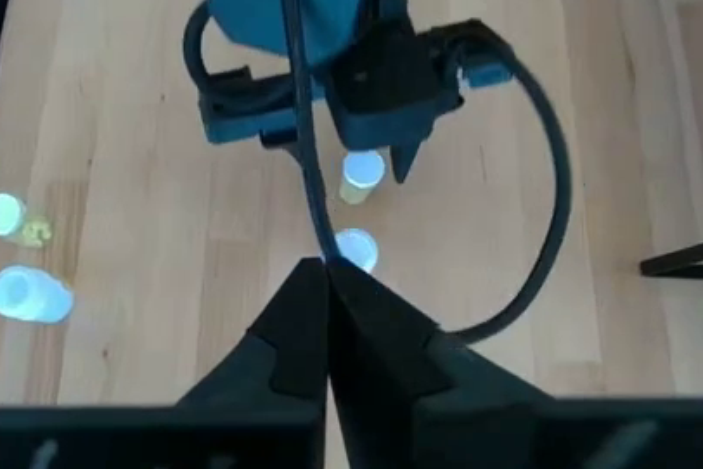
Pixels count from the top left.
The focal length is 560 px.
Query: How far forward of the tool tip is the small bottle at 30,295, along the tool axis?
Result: 20.6cm.
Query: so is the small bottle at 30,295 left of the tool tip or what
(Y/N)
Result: Y.
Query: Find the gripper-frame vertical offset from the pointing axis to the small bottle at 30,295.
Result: 13.2cm down.
